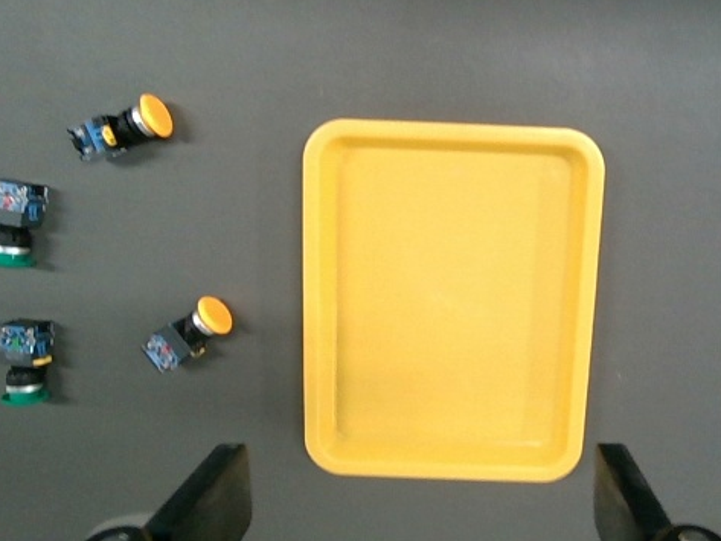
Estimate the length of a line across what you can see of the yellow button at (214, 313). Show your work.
Actual size ≈ 3.9 cm
Opposite edges: (200, 299), (230, 330)
Size in pixels = √((230 - 200)² + (330 - 299)²) = 43 px
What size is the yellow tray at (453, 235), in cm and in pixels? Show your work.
Actual size ≈ 33.3 cm
Opposite edges: (441, 478), (455, 123)
Size in pixels = √((455 - 441)² + (478 - 123)²) = 355 px
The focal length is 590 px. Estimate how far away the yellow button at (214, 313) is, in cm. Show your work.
Distance from the camera = focal length · actual size / size in pixels = 590 · 3.9 / 43 = 53.5 cm
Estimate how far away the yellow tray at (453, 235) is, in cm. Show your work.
Distance from the camera = focal length · actual size / size in pixels = 590 · 33.3 / 355 = 55.3 cm
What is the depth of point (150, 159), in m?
0.550
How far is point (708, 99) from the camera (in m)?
0.538
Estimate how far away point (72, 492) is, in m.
0.607
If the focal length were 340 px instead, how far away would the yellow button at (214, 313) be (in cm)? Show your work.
Distance from the camera = focal length · actual size / size in pixels = 340 · 3.9 / 43 = 30.8 cm
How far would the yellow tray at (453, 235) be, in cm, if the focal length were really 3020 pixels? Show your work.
Distance from the camera = focal length · actual size / size in pixels = 3020 · 33.3 / 355 = 283.3 cm
